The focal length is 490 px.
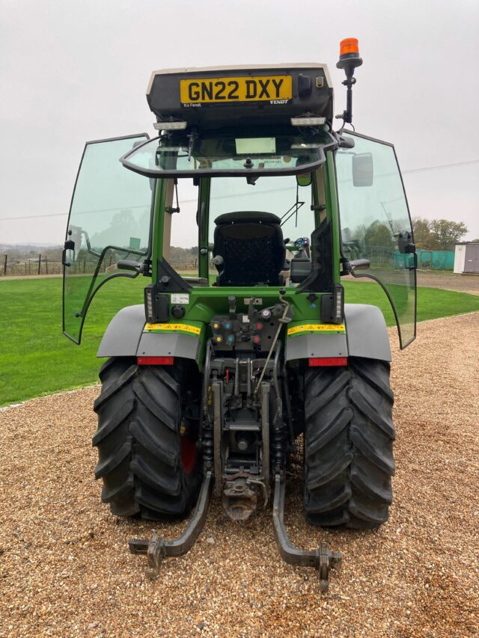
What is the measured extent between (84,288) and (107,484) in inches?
57.7

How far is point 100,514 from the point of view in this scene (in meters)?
3.26

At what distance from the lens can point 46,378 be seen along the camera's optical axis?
23.1 ft

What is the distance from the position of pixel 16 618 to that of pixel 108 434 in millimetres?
947

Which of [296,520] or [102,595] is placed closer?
[102,595]

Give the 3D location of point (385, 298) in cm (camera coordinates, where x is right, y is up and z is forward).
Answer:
(571, 82, 1911)

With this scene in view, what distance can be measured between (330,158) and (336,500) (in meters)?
2.00

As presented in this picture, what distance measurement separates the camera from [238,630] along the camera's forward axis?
87.8 inches

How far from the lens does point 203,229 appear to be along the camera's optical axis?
432 cm

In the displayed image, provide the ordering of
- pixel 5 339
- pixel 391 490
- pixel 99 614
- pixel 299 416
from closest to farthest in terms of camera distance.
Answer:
pixel 99 614
pixel 391 490
pixel 299 416
pixel 5 339

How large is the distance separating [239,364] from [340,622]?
1.41 m

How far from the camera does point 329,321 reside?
291 cm

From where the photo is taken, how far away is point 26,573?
2.67m

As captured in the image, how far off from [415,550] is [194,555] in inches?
50.3

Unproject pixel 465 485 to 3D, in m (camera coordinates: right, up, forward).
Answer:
(1.72, -1.27, 3.72)

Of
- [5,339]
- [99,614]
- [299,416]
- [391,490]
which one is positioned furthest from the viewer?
[5,339]

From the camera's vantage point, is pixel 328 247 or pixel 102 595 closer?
pixel 102 595

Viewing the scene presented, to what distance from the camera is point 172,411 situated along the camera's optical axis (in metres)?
2.81

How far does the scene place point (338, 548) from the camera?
2.81 meters

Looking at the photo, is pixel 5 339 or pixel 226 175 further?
pixel 5 339

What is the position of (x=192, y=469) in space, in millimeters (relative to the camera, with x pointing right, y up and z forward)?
(-316, -1016, 3293)

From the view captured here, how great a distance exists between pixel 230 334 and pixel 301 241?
49.7 inches

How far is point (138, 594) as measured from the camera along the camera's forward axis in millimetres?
2463
